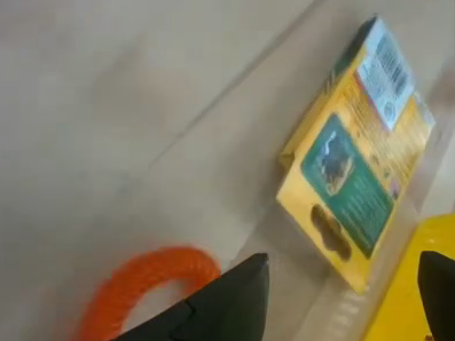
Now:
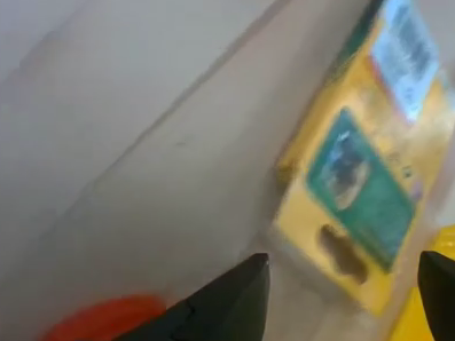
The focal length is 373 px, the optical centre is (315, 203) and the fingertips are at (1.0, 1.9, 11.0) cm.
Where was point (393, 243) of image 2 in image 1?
[374, 228]
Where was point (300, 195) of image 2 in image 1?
[297, 179]
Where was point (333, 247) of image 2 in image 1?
[322, 226]
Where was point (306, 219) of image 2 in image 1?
[301, 199]
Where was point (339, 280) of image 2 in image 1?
[326, 255]
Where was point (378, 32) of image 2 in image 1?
[364, 56]
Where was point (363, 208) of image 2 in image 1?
[349, 197]
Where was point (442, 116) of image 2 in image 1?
[418, 127]
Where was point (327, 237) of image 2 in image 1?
[317, 216]
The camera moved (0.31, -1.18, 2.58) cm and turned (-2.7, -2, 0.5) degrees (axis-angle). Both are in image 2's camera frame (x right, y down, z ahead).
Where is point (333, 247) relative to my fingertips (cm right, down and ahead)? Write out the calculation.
Match in image 1: (322, 226)
Lens distortion: small
Without the rotation = (322, 226) rotated by (2.7, 2, -0.5) degrees = (335, 208)
Disparity in y = 208 - 247 = -39 px
Pixels from centre = 208 - 203 = 5 px
Depth = (focal length × move down - pixels from centre × move ahead) / disparity = (373 × (-1.18) - 5 × 2.58) / (-39) = (-440.14 - 12.9) / (-39) = -453.04 / (-39) = 11.6 cm
Right of the camera = (x - centre x) × depth / focal length = (333 - 315) × 11.6 / 373 = 0.6 cm
Down from the camera = (y - centre y) × depth / focal length = (247 - 203) × 11.6 / 373 = 1.4 cm
From the fingertips = (right, down, depth) - fingertips = (0.6, 1.4, 11.6) - (1.0, 1.9, 11.0) = (-0.4, -0.5, 0.6) cm
Is that point where the fingertips would close? maybe
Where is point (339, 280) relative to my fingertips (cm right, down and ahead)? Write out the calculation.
Match in image 1: (326, 255)
Lens distortion: small
Without the rotation = (326, 255) rotated by (2.7, 2, -0.5) degrees = (339, 237)
Disparity in y = 237 - 280 = -43 px
Pixels from centre = 237 - 203 = 34 px
Depth = (focal length × move down - pixels from centre × move ahead) / disparity = (373 × (-1.18) - 34 × 2.58) / (-43) = (-440.14 - 87.72) / (-43) = -527.86 / (-43) = 12.3 cm
Right of the camera = (x - centre x) × depth / focal length = (339 - 315) × 12.3 / 373 = 0.8 cm
Down from the camera = (y - centre y) × depth / focal length = (280 - 203) × 12.3 / 373 = 2.5 cm
From the fingertips = (right, down, depth) - fingertips = (0.8, 2.5, 12.3) - (1.0, 1.9, 11.0) = (-0.2, 0.6, 1.3) cm
Is that point where the fingertips would close? maybe
